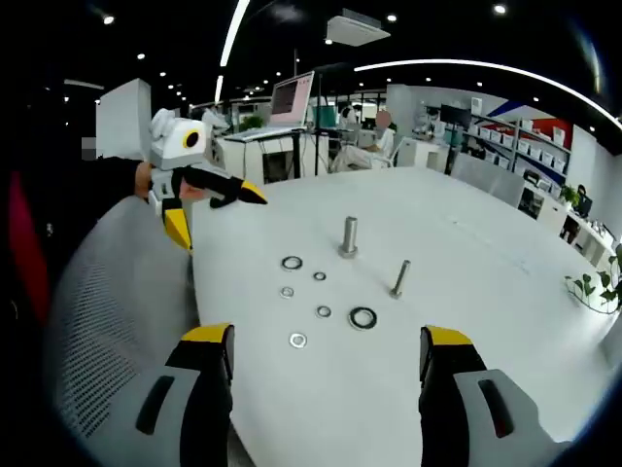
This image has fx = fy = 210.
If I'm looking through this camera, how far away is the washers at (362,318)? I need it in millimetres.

233 millimetres

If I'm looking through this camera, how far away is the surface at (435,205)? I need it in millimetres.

547 millimetres

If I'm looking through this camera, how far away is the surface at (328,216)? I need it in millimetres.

459 millimetres

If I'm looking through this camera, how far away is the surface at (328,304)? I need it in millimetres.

255 millimetres

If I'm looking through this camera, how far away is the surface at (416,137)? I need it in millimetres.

3668 millimetres

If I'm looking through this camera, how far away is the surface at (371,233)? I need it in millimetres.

405 millimetres

